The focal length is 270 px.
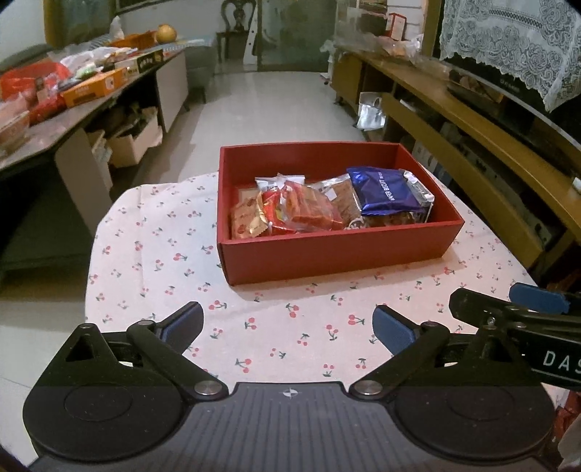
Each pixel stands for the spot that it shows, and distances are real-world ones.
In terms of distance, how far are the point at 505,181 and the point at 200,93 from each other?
1.668 m

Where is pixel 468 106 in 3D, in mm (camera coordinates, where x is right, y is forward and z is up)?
(472, 536, 374)

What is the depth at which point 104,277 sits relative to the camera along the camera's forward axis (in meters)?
0.270

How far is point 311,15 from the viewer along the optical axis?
1.871 metres

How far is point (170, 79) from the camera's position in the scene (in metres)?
0.928

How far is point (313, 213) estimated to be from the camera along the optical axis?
0.928 feet

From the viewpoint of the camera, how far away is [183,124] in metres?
1.244

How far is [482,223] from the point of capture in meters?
0.392

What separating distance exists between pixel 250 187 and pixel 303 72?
2361 mm

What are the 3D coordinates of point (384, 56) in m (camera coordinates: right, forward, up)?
(0.395, 0.895, 0.810)

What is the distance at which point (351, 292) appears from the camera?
29.3 cm

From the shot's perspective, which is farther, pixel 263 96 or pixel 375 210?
pixel 263 96

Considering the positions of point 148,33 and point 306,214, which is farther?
point 148,33

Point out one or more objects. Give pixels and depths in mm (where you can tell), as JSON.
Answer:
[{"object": "wooden TV bench", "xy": [472, 127], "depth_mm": 404}, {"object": "blue wafer packet", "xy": [384, 189], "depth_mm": 312}, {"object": "orange cracker packet", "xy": [245, 223], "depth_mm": 294}, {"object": "red box", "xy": [326, 254], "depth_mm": 275}, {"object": "long cluttered side table", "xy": [66, 119]}, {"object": "cherry-print tablecloth", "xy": [152, 254], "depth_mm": 310}]

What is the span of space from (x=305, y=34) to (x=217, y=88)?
1.141 m

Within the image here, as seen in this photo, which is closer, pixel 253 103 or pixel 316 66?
pixel 253 103

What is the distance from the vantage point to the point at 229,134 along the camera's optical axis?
45.33 inches

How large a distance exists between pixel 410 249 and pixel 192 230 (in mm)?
275
